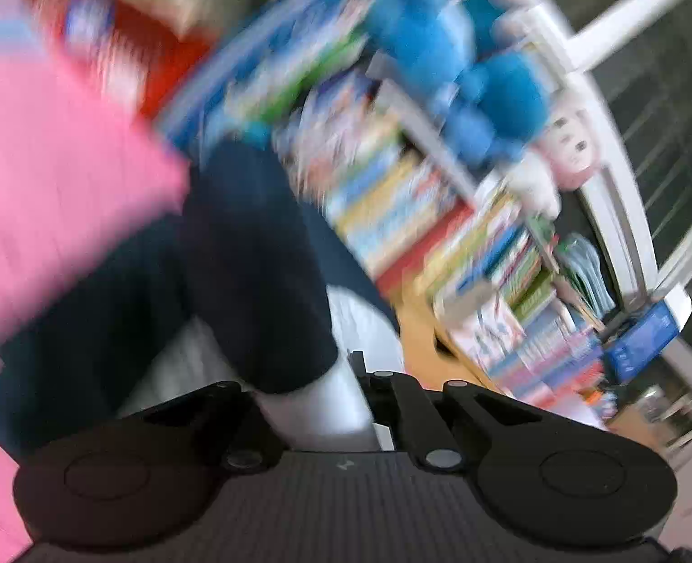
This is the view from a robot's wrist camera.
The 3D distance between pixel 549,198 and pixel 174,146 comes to 0.538 meters.
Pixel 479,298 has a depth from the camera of 0.470 meters.
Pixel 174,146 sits 0.321 meters from the camera.
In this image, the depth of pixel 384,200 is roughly 0.423 meters.
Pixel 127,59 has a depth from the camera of 0.251 meters.
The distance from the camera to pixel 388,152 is 0.397 meters.
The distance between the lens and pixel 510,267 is 0.506 meters.
